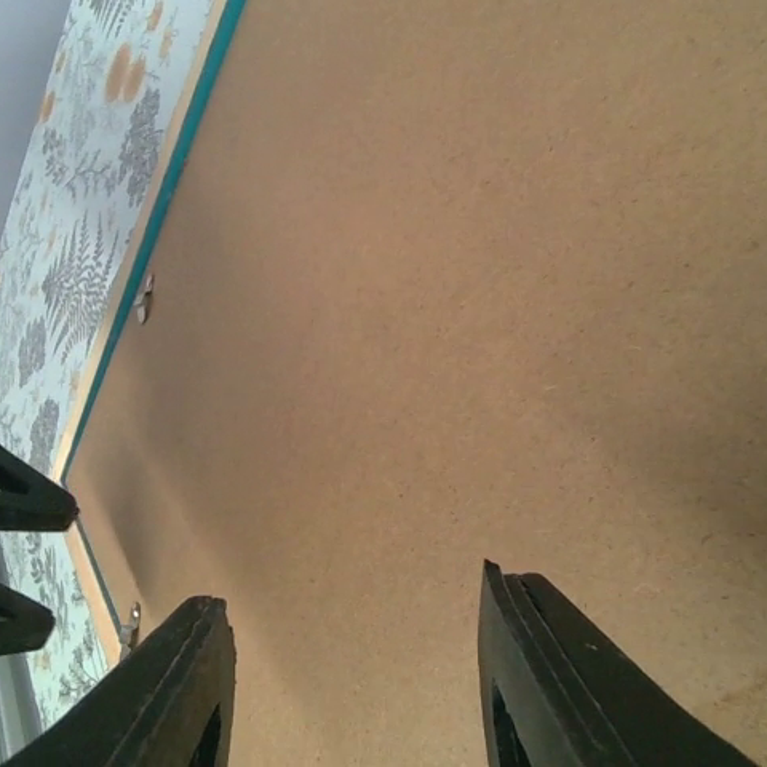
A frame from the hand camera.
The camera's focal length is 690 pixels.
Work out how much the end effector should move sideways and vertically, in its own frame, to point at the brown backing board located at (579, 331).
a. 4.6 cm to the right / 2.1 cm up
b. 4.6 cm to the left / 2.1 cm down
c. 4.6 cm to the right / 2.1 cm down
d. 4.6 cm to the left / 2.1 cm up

a

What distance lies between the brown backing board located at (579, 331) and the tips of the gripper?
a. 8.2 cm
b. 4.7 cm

a

